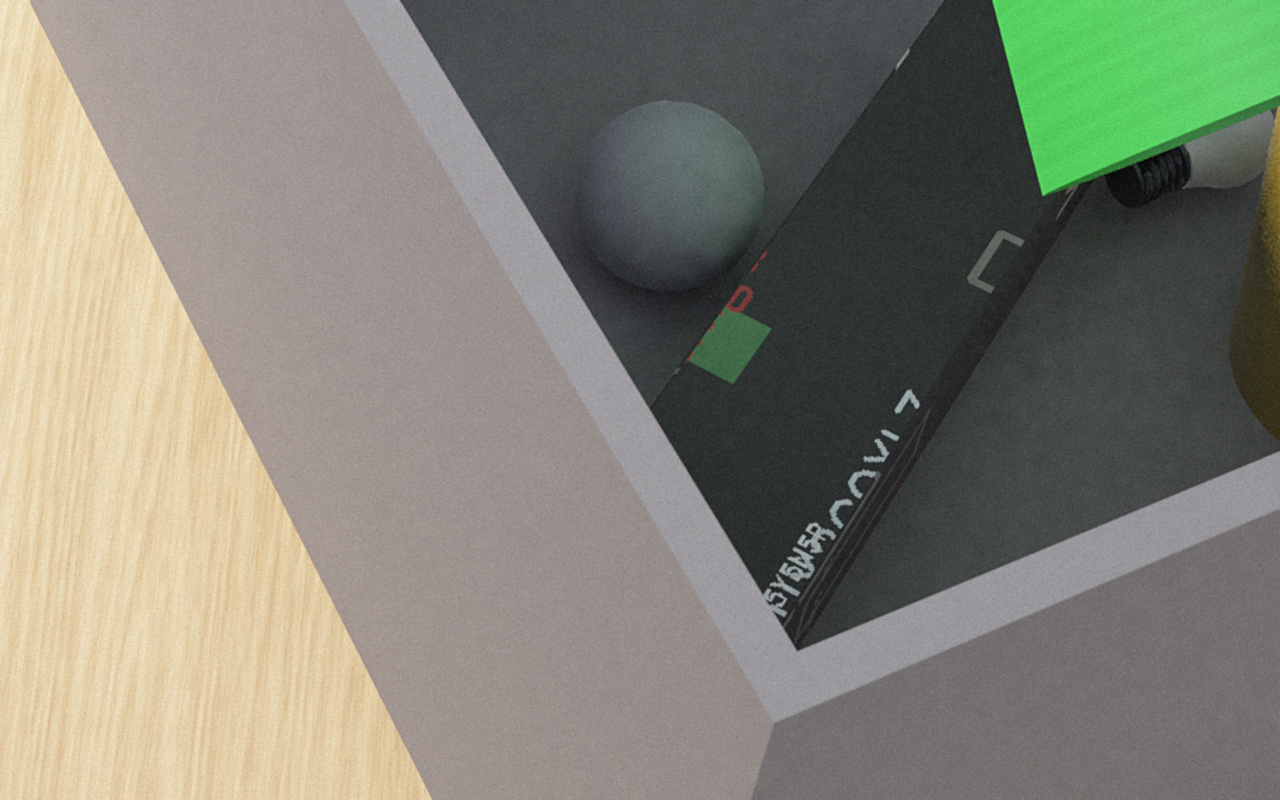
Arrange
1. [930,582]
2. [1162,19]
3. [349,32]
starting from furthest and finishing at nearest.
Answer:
[930,582] → [1162,19] → [349,32]

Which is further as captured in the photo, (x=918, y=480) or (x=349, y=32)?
(x=918, y=480)

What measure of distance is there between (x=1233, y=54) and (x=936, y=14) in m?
0.159

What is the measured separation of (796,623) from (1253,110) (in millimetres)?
130

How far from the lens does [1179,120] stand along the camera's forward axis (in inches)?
15.46

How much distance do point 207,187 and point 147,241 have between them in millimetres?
73

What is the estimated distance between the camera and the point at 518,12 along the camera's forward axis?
576mm

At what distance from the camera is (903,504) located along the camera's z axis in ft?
1.665

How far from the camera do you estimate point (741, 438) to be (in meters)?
0.471

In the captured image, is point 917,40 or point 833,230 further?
point 917,40

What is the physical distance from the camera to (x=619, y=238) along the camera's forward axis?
20.04 inches

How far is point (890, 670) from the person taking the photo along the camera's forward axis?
0.291 metres

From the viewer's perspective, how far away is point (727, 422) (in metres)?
0.473

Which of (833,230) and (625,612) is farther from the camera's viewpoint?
(833,230)

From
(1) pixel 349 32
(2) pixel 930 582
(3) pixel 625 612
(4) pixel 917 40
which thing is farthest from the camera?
(4) pixel 917 40

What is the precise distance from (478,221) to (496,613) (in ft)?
0.255

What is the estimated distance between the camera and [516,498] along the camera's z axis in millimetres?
349

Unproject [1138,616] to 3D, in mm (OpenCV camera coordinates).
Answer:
(63, 28, 317)

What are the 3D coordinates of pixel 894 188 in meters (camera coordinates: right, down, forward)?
(0.052, -0.043, 0.511)

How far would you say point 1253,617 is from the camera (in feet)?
1.113

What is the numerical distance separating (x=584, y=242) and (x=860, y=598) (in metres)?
0.103

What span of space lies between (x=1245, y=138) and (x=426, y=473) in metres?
0.241

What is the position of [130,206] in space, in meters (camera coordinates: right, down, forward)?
(-0.110, -0.042, 0.536)
